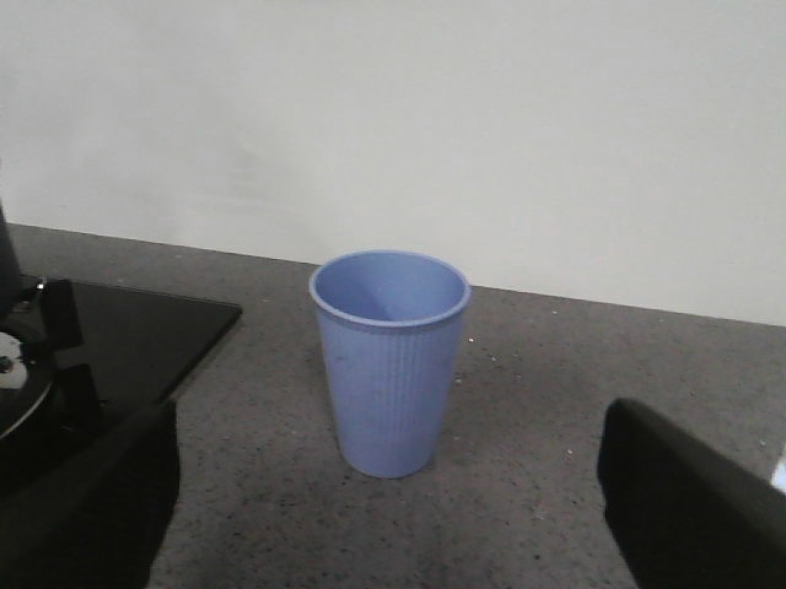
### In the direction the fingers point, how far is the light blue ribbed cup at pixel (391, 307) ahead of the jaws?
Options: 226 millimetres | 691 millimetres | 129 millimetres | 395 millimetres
226 millimetres

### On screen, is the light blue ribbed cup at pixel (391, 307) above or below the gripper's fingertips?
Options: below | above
above

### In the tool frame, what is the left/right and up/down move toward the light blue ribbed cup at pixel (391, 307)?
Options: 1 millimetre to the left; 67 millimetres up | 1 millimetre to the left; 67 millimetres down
1 millimetre to the left; 67 millimetres down

